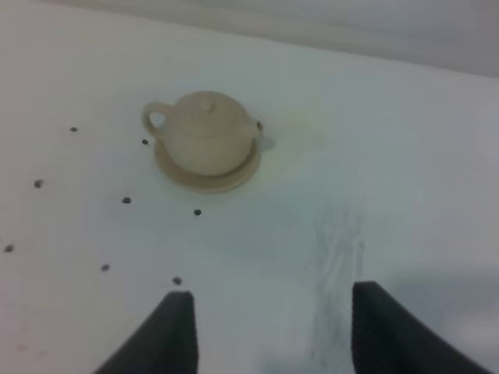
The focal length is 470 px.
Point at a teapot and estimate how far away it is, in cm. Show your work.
Position in the image: (208, 132)
Edge pixels: (176, 103), (240, 164)
Size in the image = √((240 - 176)² + (164 - 103)²) = 88 px
Physical size ≈ 8.5 cm
Depth = focal length · physical size / size in the image = 470 · 8.5 / 88 = 45.4 cm
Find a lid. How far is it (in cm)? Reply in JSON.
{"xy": [205, 113], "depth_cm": 44.4}
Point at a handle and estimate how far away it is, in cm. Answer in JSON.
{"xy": [151, 108], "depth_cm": 45.6}
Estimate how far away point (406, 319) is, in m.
0.093
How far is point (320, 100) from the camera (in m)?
0.559
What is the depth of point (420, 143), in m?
0.532
